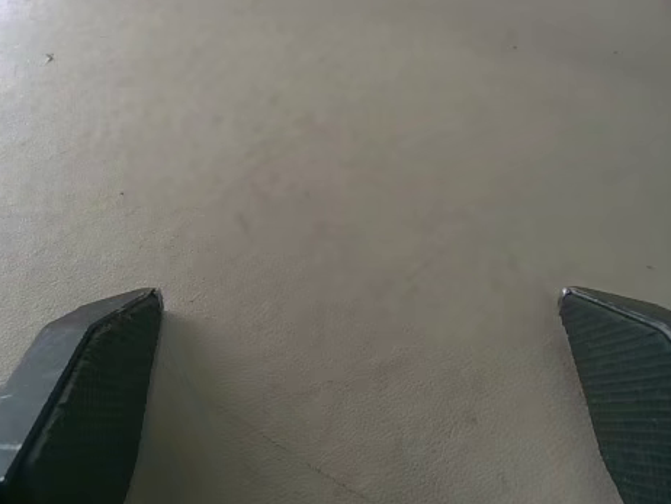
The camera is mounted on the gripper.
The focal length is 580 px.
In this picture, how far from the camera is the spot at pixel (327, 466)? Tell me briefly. Roughly 88 mm.
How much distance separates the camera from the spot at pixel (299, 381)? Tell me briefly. About 94 mm from the camera.
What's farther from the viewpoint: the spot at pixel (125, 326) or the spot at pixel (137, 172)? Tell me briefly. The spot at pixel (137, 172).
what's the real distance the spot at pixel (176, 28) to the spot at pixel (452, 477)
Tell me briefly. Approximately 124 mm.
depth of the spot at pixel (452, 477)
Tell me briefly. 89 mm from the camera.
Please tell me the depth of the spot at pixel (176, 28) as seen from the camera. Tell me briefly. Estimated at 147 mm.
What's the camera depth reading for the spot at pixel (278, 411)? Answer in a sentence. The spot at pixel (278, 411) sits about 92 mm away.
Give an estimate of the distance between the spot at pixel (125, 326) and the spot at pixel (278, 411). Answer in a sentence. It comes to 28 mm.
